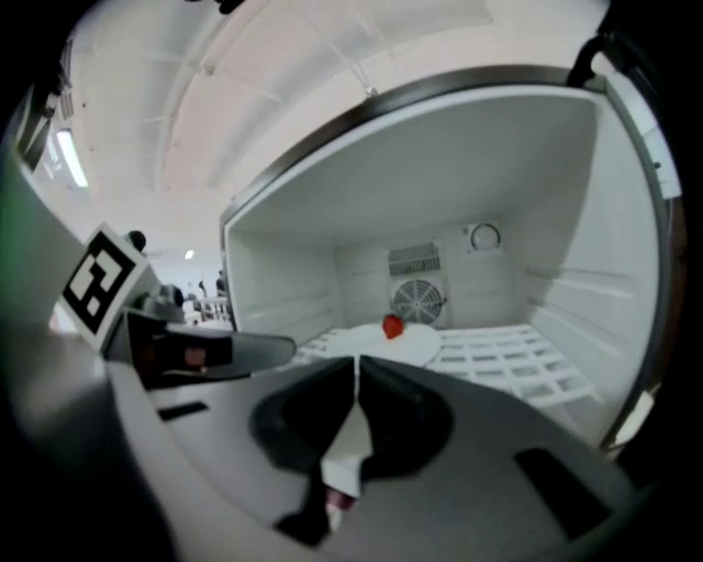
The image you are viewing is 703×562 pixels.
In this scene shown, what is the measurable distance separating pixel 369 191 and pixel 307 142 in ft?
0.228

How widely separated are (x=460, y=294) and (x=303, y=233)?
26.4 centimetres

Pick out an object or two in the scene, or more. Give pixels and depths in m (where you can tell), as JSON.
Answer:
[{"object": "round fan grille", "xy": [417, 300], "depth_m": 0.259}, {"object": "wire shelf", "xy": [500, 361]}, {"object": "plate", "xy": [401, 346]}]

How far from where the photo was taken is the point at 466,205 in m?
0.179

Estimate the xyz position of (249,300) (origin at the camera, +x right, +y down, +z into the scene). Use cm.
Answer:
(-13.8, 3.0, 19.5)

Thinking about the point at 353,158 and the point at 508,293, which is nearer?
the point at 353,158

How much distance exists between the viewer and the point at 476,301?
221 millimetres

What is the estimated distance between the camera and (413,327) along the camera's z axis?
10.20 inches

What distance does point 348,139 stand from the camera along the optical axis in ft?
0.274

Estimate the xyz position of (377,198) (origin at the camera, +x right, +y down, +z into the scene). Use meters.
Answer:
(0.023, -0.081, 0.159)

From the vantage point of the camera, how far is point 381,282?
298 millimetres

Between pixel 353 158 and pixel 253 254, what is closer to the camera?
pixel 353 158

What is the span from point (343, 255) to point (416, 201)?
7.58 inches

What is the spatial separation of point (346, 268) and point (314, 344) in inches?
6.17

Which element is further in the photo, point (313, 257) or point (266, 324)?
point (313, 257)

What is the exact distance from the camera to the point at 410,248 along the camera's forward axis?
10.51 inches

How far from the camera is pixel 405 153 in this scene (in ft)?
0.306

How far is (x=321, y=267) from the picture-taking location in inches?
12.48
